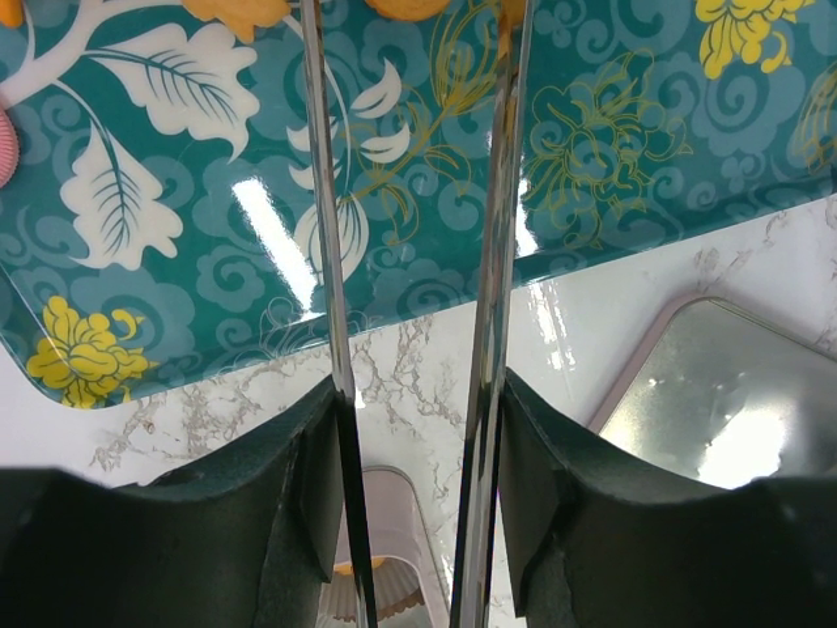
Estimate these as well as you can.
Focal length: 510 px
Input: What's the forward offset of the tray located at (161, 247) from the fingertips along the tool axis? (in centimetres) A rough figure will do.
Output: 8 centimetres
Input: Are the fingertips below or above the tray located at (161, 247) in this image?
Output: below
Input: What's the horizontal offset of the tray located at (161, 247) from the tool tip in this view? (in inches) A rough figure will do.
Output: left 4 inches
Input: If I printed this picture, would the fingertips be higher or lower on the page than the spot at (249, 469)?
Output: higher
